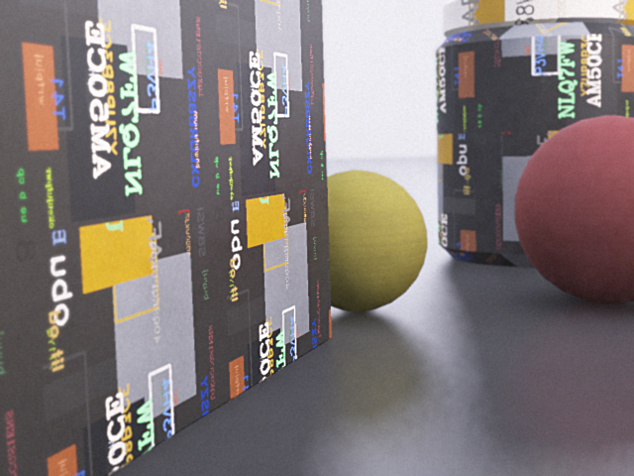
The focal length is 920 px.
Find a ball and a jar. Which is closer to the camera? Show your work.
Ball: pixel (581, 209), depth ≈ 25.7 cm
Jar: pixel (517, 104), depth ≈ 35.2 cm
Compare the depths: 25.7 < 35.2
Closer: ball
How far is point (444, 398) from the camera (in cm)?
18.5
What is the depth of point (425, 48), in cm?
256.2
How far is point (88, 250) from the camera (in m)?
0.140
